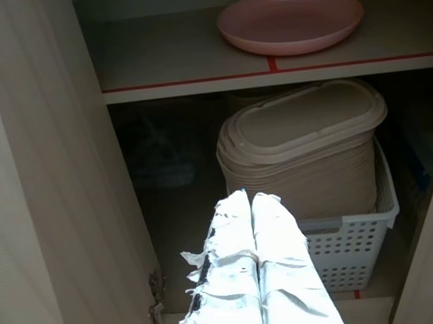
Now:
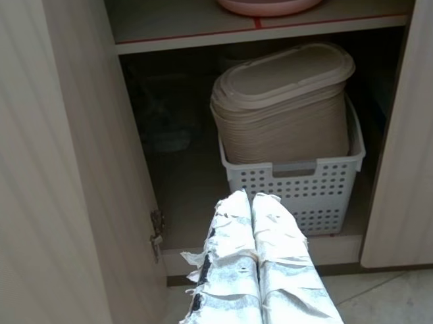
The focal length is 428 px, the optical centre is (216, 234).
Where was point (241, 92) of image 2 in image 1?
[253, 143]
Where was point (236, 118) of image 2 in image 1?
[247, 173]
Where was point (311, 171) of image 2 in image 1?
[335, 229]
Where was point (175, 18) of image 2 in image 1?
[174, 58]
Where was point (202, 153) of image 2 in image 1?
[208, 190]
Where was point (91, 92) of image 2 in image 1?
[68, 167]
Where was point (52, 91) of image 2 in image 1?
[11, 186]
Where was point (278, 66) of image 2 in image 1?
[296, 109]
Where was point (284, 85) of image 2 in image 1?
[304, 134]
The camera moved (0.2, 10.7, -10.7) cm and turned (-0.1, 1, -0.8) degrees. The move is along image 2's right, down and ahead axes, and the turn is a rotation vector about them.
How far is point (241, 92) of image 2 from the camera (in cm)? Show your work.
Match in image 1: (253, 143)
Lens distortion: small
Without the rotation = (253, 143) rotated by (0.1, -1, 0.8) degrees = (247, 143)
Disparity in y = 143 - 92 = 51 px
Pixels from centre = 143 - 234 = -91 px
Depth = (focal length · move down - pixels from centre · move ahead) / disparity = (428 · 10.7 - (-91) · (-10.7)) / 51 = (4579.6 - 973.7) / 51 = 3605.9 / 51 = 70.7 cm
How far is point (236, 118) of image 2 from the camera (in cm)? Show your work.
Match in image 1: (247, 173)
Lens distortion: small
Without the rotation = (247, 173) rotated by (0.1, -1, 0.8) degrees = (240, 173)
Disparity in y = 173 - 118 = 55 px
Pixels from centre = 173 - 234 = -61 px
Depth = (focal length · move down - pixels from centre · move ahead) / disparity = (428 · 10.7 - (-61) · (-10.7)) / 55 = (4579.6 - 652.7) / 55 = 3926.9 / 55 = 71.4 cm
